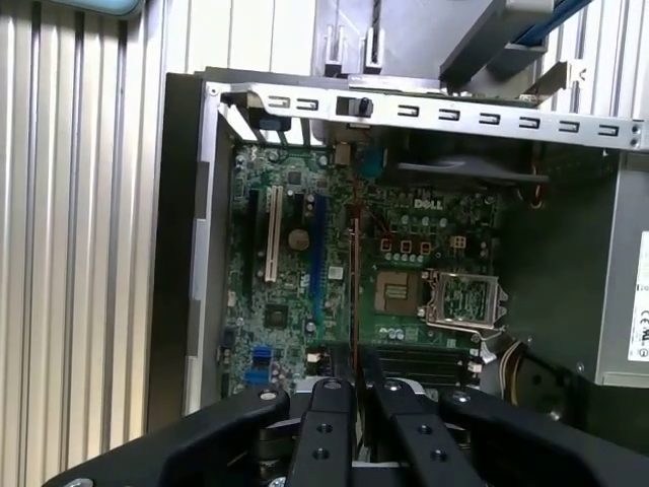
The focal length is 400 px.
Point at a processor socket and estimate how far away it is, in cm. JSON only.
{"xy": [462, 300], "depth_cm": 37.8}
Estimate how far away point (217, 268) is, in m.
0.35
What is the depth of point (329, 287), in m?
0.38
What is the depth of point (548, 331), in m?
0.29
